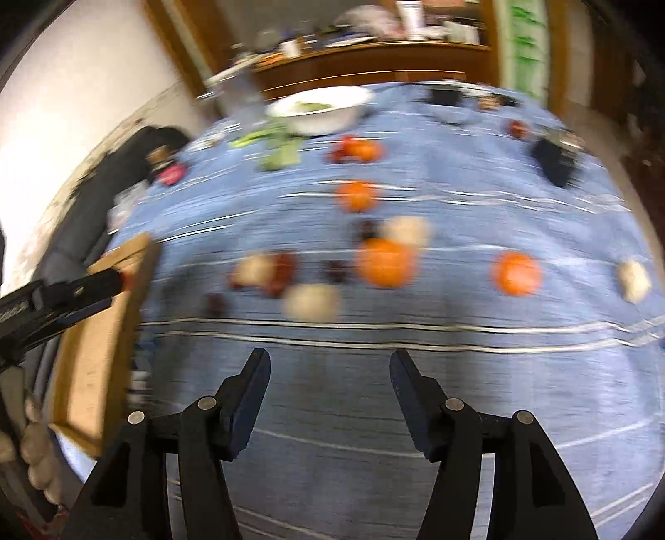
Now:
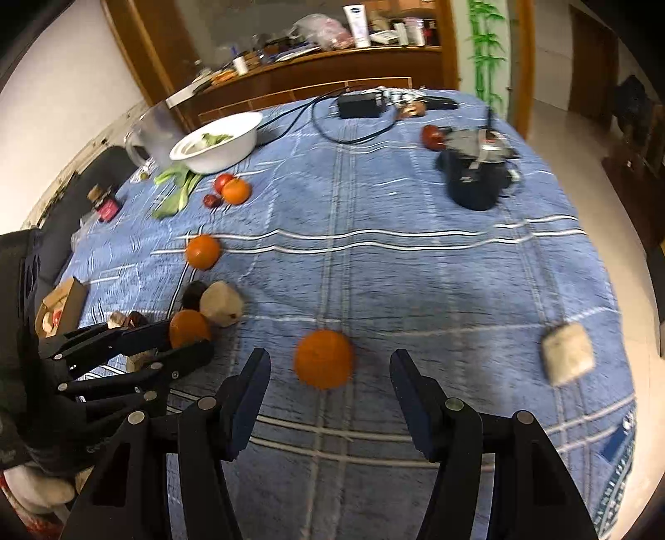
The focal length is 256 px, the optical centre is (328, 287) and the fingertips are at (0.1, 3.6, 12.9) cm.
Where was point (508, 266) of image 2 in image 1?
[595, 227]
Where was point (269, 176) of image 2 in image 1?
[393, 142]
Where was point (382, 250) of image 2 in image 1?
[520, 207]
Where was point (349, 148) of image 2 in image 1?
[455, 129]
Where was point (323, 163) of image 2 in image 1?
[445, 137]
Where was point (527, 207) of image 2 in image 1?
[594, 189]
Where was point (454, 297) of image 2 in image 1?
[572, 242]
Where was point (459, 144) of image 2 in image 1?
[548, 137]
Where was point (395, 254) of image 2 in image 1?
[529, 211]
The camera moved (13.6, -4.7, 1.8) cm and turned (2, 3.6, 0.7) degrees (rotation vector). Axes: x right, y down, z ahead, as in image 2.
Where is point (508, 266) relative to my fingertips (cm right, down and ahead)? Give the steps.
In image 1: (595, 227)
Lens distortion: too large to triangulate
Depth ≈ 15.2 cm
Right of the camera ≈ 13.1 cm
Down from the camera ≈ -1.5 cm
From the fingertips = (right, down, depth) − fingertips = (13.1, -1.5, 15.2) − (0.1, 3.6, 12.9) = (13.0, -5.1, 2.3) cm
Between the fingers? no
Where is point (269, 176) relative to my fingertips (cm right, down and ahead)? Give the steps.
In image 1: (393, 142)
Lens distortion: too large to triangulate
Depth ≈ 25.5 cm
Right of the camera ≈ -6.4 cm
Down from the camera ≈ -12.1 cm
From the fingertips = (right, down, depth) − fingertips = (-6.4, -12.1, 25.5) − (0.1, 3.6, 12.9) = (-6.5, -15.7, 12.6) cm
Between the fingers? no
